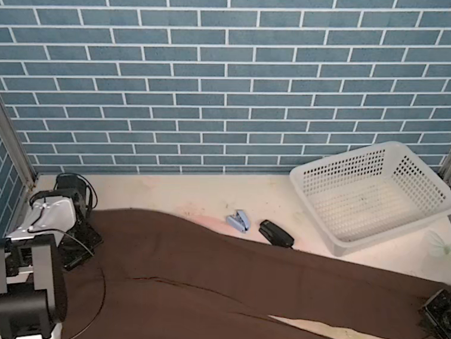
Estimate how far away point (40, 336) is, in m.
0.604
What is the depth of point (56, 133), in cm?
116.4
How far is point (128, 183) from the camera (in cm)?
122.3
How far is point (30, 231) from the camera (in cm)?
63.7
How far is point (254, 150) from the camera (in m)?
1.208
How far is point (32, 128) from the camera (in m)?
1.145
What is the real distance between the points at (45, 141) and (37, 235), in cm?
64.1
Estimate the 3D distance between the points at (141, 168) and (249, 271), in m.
0.469
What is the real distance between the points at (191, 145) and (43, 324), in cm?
70.6
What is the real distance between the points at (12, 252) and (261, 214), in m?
0.657
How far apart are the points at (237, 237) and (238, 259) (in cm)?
5.7
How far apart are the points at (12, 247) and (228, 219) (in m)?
0.587
